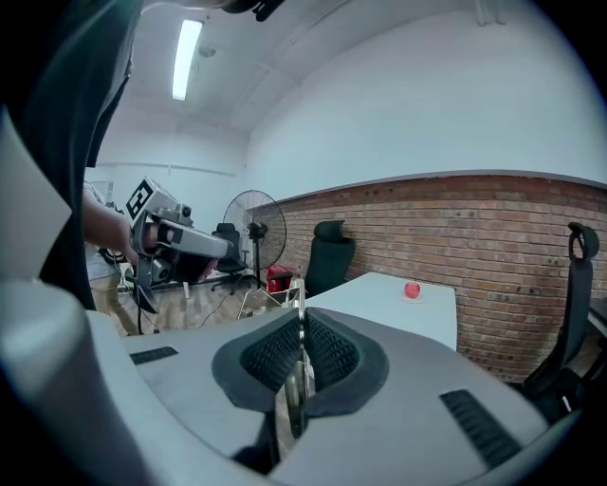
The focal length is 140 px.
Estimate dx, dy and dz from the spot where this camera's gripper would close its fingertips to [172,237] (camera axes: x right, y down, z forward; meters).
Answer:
(-0.164, -0.056, 0.042)

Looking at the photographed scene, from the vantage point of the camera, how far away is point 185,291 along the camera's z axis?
1.801 metres

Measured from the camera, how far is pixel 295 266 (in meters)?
1.821

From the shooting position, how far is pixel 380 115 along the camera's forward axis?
0.787 m

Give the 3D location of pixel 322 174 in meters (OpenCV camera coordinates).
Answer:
(0.172, -0.600, 1.240)

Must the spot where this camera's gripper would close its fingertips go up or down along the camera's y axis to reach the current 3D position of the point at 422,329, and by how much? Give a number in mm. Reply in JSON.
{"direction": "down", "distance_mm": 266}

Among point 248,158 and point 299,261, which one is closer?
point 299,261

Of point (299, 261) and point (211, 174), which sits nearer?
point (299, 261)

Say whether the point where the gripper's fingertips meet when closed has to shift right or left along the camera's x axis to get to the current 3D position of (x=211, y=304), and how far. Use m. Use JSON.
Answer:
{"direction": "left", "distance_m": 1.354}

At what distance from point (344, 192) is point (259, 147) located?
194.8 centimetres

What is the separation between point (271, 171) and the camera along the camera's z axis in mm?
1925

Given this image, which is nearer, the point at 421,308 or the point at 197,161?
the point at 421,308

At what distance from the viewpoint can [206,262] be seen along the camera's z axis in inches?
7.47

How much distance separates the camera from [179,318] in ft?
4.367

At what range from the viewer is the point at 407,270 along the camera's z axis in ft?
2.865

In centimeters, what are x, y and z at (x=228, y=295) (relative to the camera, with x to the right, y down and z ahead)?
(-124.5, 91.4, 212.6)

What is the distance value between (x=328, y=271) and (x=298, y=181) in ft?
3.223

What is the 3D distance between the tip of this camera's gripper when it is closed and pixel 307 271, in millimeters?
1318

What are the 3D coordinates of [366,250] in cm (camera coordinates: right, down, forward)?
(50.5, 8.1, 111.0)

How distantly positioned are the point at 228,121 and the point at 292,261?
297.3 centimetres

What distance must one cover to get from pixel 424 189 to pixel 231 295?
2.701 meters

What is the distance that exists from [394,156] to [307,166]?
840 mm

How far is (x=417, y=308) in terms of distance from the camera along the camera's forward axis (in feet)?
1.666

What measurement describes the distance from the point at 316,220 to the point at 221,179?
2.188 metres

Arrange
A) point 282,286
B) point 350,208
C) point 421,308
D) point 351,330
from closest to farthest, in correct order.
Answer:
1. point 351,330
2. point 421,308
3. point 350,208
4. point 282,286

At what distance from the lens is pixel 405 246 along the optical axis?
34.87 inches

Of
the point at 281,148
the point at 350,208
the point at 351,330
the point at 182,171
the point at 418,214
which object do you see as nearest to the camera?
the point at 351,330
